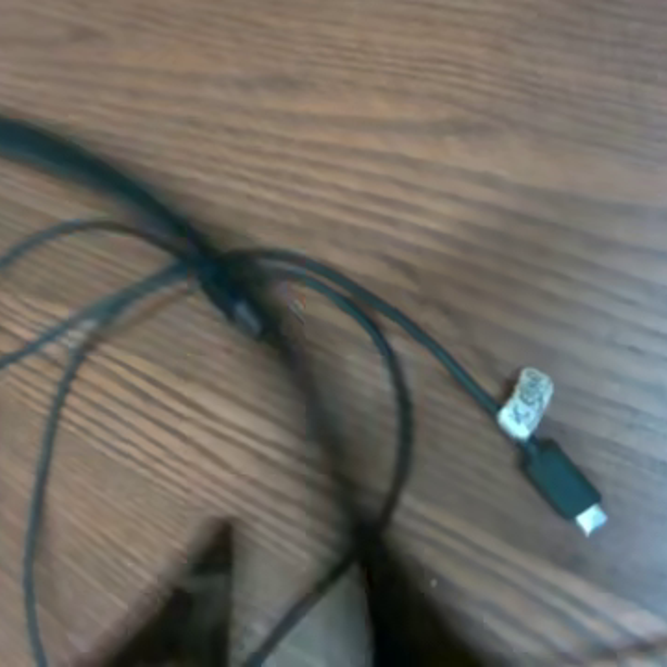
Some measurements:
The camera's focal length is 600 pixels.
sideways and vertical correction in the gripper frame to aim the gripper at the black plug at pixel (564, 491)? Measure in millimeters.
74 millimeters right, 44 millimeters down
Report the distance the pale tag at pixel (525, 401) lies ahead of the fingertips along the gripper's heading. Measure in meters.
0.085 meters
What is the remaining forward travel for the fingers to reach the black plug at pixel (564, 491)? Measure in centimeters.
6.4 centimeters
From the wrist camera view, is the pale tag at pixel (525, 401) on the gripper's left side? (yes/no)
no
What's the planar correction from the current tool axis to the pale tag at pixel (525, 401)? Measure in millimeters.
67 millimeters right, 27 millimeters down
